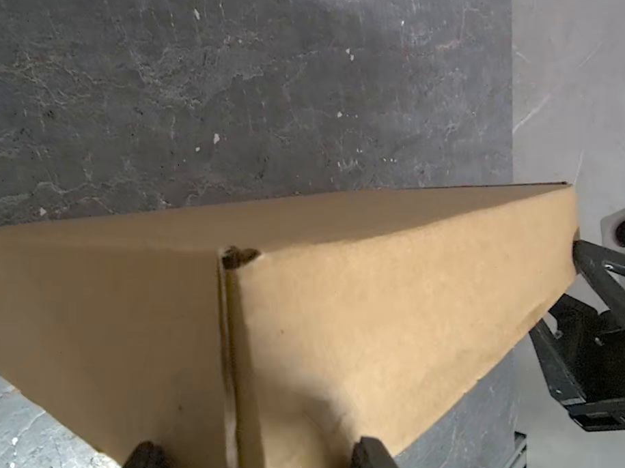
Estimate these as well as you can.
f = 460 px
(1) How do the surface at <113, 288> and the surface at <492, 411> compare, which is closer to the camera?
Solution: surface at <113, 288>
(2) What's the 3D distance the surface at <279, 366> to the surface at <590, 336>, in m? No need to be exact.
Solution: 0.31
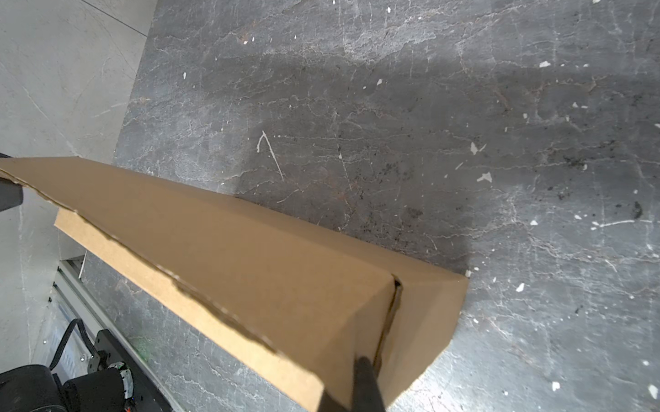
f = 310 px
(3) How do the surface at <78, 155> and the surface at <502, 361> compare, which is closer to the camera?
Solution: surface at <502, 361>
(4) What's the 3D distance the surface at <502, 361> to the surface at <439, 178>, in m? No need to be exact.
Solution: 0.14
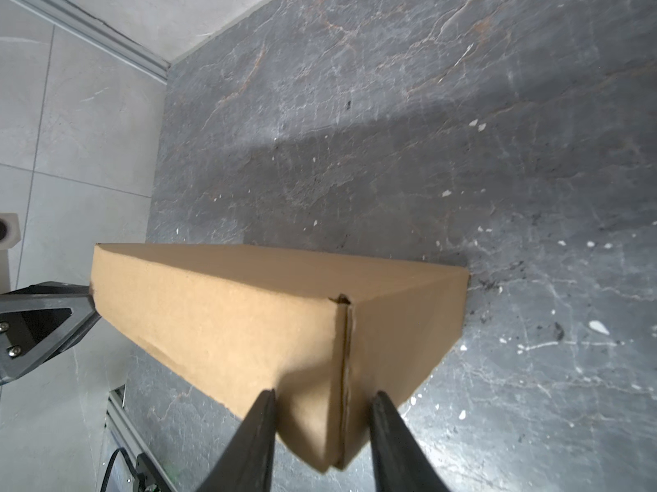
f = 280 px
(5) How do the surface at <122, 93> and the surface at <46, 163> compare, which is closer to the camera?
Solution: surface at <46, 163>
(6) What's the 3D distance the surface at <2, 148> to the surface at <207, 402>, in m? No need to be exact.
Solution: 0.56
